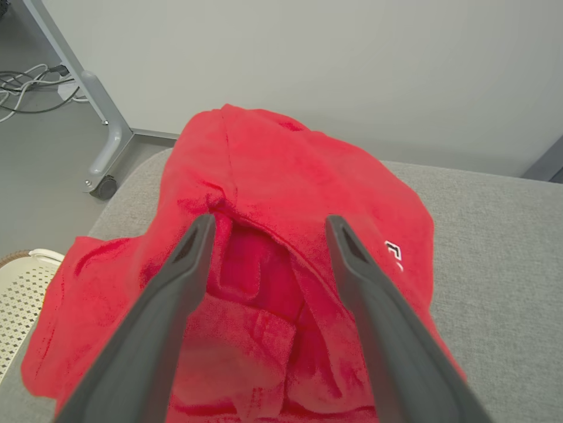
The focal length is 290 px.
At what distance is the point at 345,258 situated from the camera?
0.274ft

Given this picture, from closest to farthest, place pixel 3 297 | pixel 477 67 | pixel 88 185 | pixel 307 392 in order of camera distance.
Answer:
pixel 307 392, pixel 477 67, pixel 3 297, pixel 88 185

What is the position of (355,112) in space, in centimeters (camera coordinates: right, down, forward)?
(14.0, -18.6, 53.4)

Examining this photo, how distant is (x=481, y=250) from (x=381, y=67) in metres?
0.34

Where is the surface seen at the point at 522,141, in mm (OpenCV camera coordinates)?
(427, -123, 494)

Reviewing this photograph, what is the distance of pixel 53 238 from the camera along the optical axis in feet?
2.41

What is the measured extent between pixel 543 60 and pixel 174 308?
1.806 feet

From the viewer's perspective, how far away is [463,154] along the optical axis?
0.55m

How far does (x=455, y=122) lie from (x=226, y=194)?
521 mm

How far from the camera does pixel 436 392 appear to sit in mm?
53

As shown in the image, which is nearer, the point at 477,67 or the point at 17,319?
the point at 477,67

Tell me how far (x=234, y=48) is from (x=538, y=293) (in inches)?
20.34

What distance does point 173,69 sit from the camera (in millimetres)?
554

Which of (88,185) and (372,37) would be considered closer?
(372,37)

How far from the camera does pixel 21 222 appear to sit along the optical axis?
2.549 feet

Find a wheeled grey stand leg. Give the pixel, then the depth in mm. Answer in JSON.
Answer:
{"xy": [106, 158], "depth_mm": 718}

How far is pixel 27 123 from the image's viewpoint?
1.01 metres

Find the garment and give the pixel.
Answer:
[280, 247]

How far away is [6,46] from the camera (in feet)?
4.25
